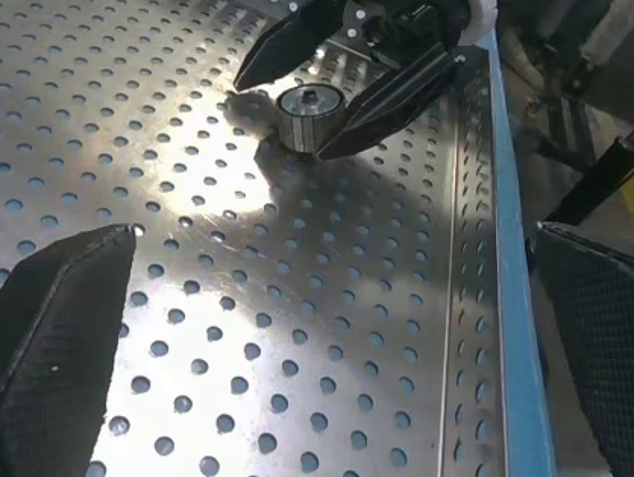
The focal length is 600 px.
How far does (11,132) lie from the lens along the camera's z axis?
0.774 feet

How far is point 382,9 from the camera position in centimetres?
30.3

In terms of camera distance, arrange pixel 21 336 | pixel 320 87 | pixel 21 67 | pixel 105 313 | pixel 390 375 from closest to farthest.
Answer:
pixel 21 336 → pixel 105 313 → pixel 390 375 → pixel 21 67 → pixel 320 87

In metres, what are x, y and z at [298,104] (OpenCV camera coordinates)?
(-0.009, -0.067, 0.294)

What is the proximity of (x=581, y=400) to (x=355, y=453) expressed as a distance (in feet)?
0.396

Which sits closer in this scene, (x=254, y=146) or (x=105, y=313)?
(x=105, y=313)

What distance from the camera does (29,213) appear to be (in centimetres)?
21.3

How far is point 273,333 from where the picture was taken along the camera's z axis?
0.218 metres

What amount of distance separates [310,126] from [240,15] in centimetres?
13.9

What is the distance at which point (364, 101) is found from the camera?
27.8 cm

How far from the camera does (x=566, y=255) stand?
9.5cm

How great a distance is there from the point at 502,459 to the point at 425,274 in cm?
9.2

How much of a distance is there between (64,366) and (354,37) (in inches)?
14.12

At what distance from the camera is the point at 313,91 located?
0.979 ft

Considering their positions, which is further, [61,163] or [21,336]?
[61,163]

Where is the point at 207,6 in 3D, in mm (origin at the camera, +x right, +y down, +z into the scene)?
(-71, -150, 371)

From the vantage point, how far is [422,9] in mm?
285

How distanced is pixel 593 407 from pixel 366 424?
127mm

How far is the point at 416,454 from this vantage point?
0.204 meters

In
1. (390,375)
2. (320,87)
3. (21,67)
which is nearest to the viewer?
(390,375)

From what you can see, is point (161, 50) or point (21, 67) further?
point (161, 50)

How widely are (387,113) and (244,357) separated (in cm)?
13.7

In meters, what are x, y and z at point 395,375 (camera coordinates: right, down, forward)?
(0.028, 0.050, 0.223)
